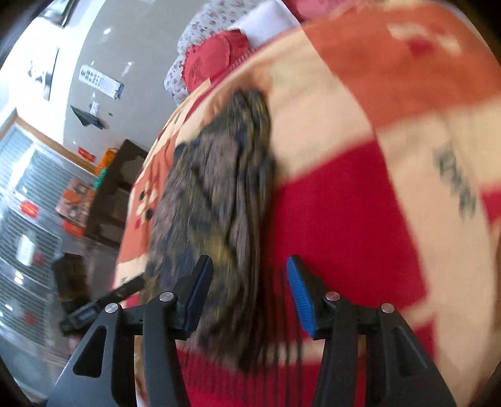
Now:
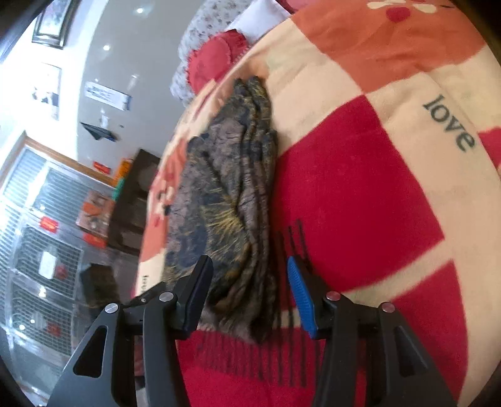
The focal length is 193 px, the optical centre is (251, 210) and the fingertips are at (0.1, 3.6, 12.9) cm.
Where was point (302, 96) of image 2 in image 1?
[307, 122]
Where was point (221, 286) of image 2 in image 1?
[211, 322]
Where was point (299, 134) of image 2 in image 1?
[299, 166]
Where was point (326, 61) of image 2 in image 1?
[337, 87]
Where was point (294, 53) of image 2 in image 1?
[303, 70]
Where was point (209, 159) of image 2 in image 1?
[199, 175]
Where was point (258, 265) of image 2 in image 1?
[247, 304]
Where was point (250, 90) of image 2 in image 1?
[250, 103]
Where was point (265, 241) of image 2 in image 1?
[257, 281]
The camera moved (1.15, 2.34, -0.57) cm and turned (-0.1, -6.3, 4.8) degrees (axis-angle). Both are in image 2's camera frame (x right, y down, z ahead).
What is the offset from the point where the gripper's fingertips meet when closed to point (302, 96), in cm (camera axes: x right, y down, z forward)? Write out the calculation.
In image 1: (307, 122)
Lens distortion: too large to triangulate
Depth ≈ 15.5 cm
Right of the camera ≈ 4.9 cm
Down from the camera ≈ -10.8 cm
Offset = (right, down, depth) - fingertips = (4.9, -10.8, 15.5) - (0.1, 3.6, 12.9) = (4.8, -14.4, 2.6) cm
Between the fingers? no
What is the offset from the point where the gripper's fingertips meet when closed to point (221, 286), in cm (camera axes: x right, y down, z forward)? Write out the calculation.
In image 1: (211, 322)
Lens distortion: too large to triangulate
Depth ≈ 12.5 cm
Right of the camera ≈ -2.0 cm
Down from the camera ≈ 5.3 cm
Offset = (right, down, depth) - fingertips = (-2.0, 5.3, 12.5) - (0.1, 3.6, 12.9) = (-2.1, 1.7, -0.4) cm
Between the fingers? maybe
